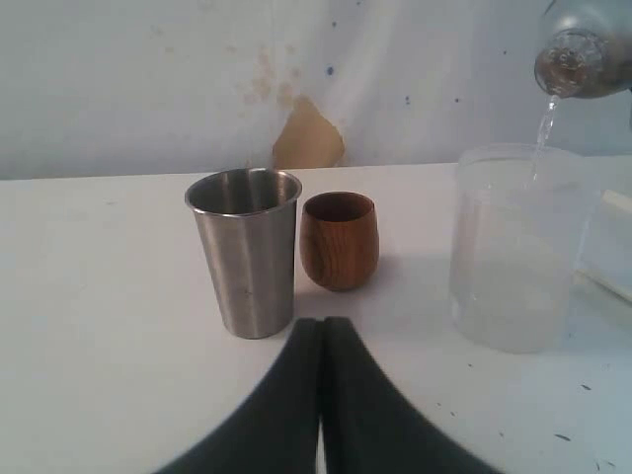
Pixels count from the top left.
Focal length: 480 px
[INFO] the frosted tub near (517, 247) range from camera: 33.3 cm.
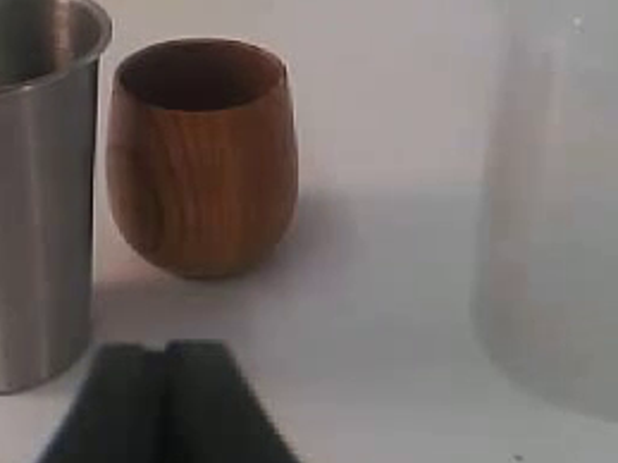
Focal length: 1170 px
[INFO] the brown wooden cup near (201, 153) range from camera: 42.7 cm.
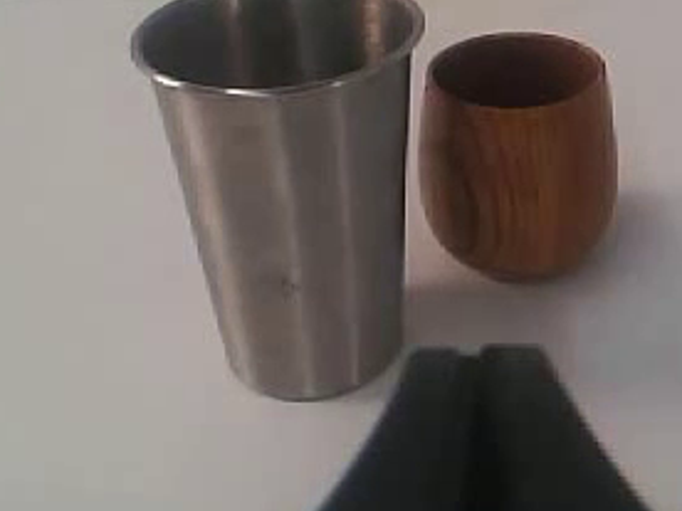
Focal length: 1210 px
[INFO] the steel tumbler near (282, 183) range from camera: 35.3 cm.
